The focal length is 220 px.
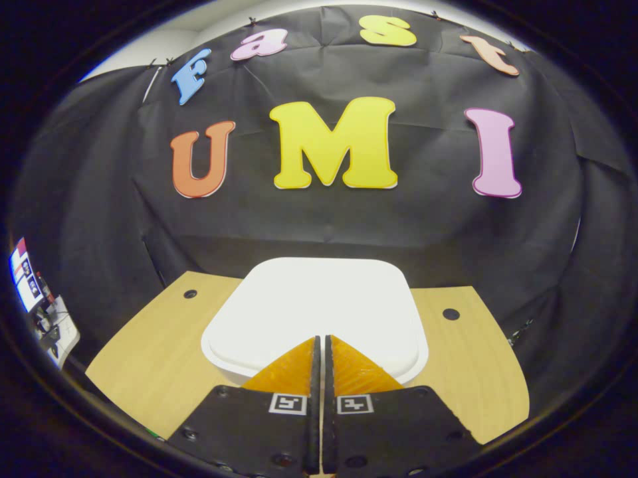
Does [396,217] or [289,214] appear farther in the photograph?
[289,214]

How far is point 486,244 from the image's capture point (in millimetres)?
498

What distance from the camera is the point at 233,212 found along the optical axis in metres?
0.653

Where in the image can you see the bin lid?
(314, 308)

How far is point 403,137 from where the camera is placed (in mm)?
467

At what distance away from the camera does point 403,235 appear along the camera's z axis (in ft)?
1.841

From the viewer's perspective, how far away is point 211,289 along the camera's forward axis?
65.7cm

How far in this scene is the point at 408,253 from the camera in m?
0.579

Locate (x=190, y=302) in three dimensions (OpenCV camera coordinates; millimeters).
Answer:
(-430, 234, 578)

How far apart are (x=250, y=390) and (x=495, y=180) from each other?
66.4cm

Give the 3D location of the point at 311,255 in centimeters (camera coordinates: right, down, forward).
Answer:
(-2.4, 5.7, 64.9)

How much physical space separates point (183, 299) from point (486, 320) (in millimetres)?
967

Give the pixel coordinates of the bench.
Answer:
(153,352)

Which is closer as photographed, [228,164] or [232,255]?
[228,164]

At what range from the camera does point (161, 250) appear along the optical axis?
2.577 ft

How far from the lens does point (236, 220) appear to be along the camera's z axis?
2.165 ft

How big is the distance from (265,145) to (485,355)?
89.2 cm

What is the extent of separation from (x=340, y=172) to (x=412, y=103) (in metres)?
0.321

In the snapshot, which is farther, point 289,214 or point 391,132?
point 289,214
